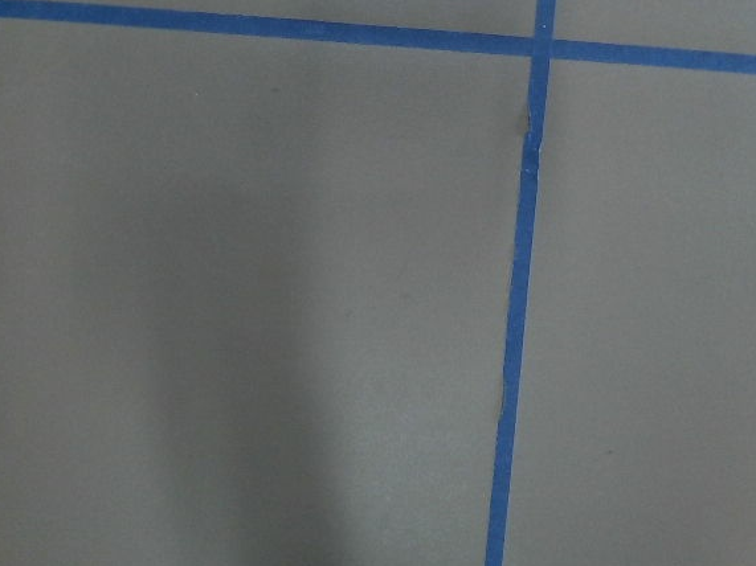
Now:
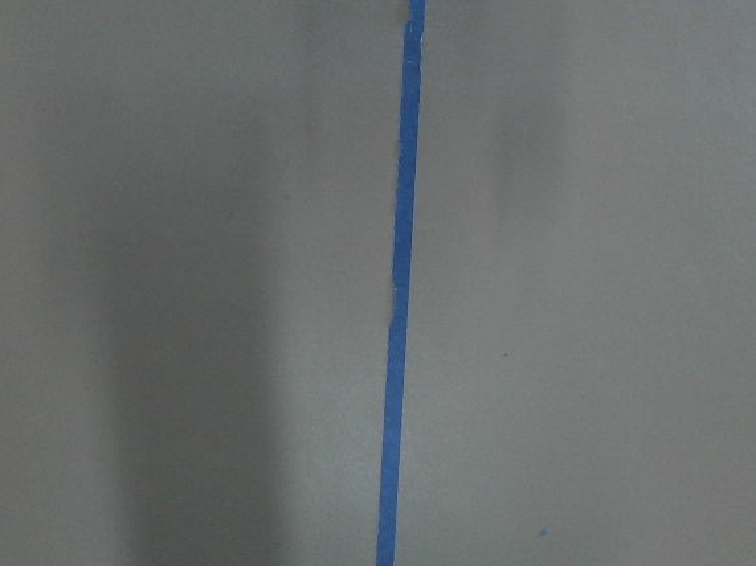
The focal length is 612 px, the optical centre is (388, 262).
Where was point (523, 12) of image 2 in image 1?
[638, 124]
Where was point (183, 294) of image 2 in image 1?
[303, 386]
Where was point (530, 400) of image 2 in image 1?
[632, 493]
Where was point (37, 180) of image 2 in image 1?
[169, 276]
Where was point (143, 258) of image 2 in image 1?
[267, 351]
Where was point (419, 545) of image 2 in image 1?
out of view
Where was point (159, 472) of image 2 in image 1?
[273, 555]
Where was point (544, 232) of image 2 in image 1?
[652, 332]
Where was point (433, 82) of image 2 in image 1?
[549, 189]
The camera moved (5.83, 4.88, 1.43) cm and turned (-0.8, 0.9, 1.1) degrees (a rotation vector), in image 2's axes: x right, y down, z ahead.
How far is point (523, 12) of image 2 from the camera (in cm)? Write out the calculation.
In image 1: (638, 124)
Lens distortion: small
Without the rotation = (638, 124) rotated by (0.8, -0.9, -1.1) degrees = (625, 111)
Shift in x = 625 - 523 = 102 px
Pixels from centre = 625 - 388 = 237 px
Depth = (focal length * move right - pixels from centre * move ahead) / shift = (612 * 5.83 - 237 * 1.43) / 102 = (3567.96 - 338.91) / 102 = 3229.05 / 102 = 31.7 cm
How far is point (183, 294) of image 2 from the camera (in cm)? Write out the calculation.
In image 1: (303, 386)
Lens distortion: small
Without the rotation = (303, 386) rotated by (0.8, -0.9, -1.1) degrees = (296, 379)
Shift in x = 296 - 183 = 113 px
Pixels from centre = 296 - 388 = -92 px
Depth = (focal length * move right - pixels from centre * move ahead) / shift = (612 * 5.83 - (-92) * 1.43) / 113 = (3567.96 - (-131.56)) / 113 = 3699.52 / 113 = 32.7 cm
